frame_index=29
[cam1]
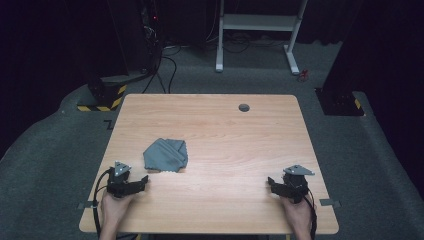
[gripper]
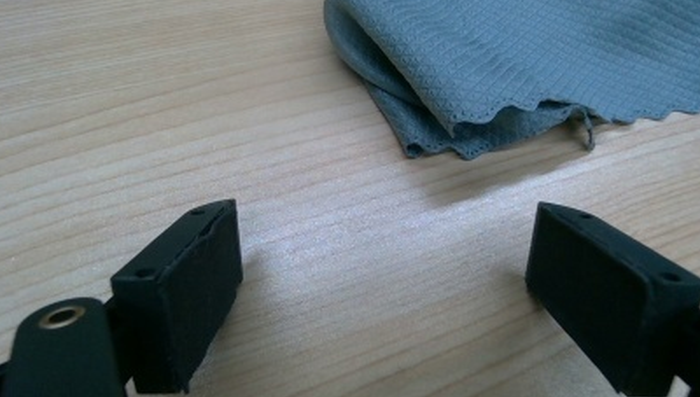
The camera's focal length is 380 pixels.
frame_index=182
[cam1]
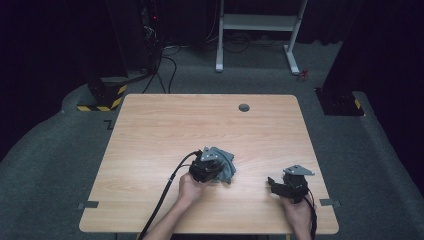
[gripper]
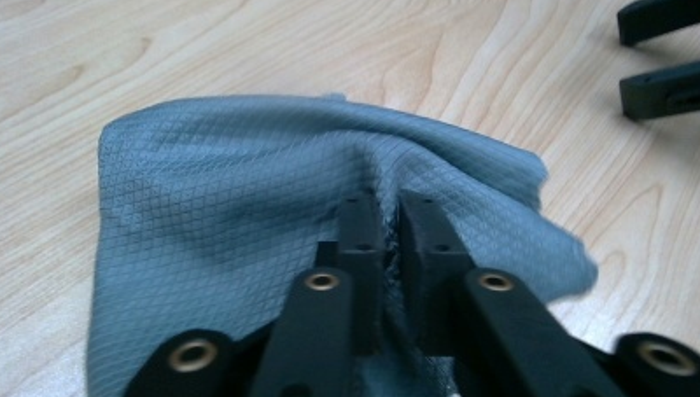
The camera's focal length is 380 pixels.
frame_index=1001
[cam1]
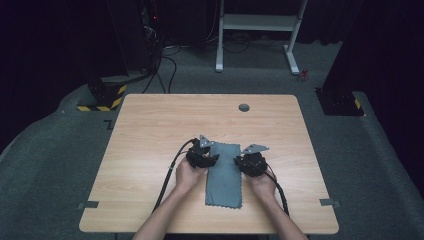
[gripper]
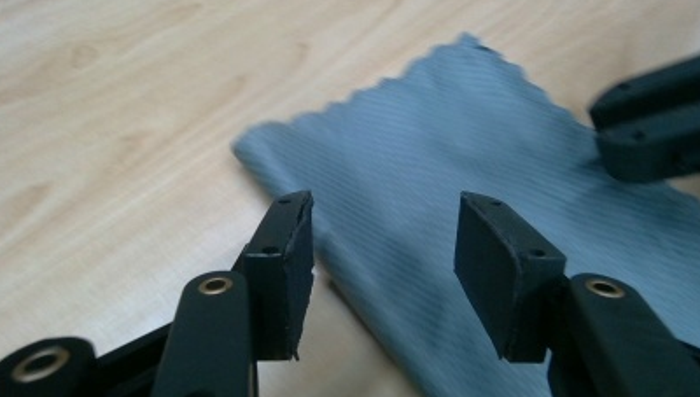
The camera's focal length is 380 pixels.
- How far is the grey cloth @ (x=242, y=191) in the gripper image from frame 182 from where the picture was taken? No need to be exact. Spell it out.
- twelve centimetres
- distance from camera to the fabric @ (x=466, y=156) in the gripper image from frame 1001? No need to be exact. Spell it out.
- fourteen centimetres
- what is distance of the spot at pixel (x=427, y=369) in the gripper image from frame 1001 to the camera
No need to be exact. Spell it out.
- ten centimetres
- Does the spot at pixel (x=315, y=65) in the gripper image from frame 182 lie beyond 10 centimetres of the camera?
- yep
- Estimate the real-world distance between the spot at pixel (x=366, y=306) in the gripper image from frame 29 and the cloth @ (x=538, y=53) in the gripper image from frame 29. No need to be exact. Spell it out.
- twelve centimetres
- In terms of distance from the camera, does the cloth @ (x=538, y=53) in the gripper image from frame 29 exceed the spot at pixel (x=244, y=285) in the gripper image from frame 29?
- yep
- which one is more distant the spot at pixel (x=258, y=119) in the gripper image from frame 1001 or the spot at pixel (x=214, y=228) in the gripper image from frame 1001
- the spot at pixel (x=258, y=119) in the gripper image from frame 1001
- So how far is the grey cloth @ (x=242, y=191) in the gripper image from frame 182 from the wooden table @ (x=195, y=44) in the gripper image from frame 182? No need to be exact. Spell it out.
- eleven centimetres
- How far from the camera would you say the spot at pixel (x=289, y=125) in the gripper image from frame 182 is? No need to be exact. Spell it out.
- fourteen centimetres
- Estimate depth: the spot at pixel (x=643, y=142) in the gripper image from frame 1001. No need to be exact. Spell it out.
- eleven centimetres
